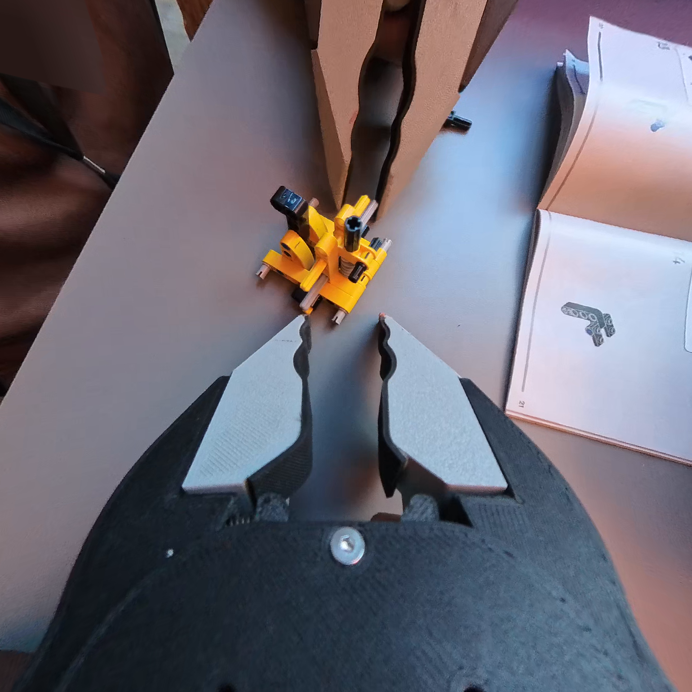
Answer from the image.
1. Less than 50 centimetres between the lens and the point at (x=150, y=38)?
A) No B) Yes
B
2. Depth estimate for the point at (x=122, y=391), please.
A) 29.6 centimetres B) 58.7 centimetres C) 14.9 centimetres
C
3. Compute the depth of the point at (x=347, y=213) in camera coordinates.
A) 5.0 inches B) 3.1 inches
A
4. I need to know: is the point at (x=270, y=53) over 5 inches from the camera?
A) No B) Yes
B
